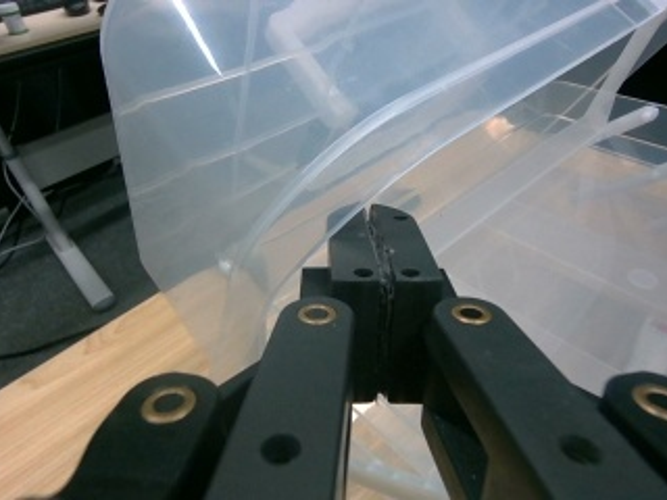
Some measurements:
* **camera-to-point at (628, 396) distance (cm):** 6.0
* **camera-to-point at (51, 334) distance (cm):** 129.4
* **camera-to-point at (292, 311) distance (cm):** 7.9
* **camera-to-point at (182, 480) distance (cm):** 5.0
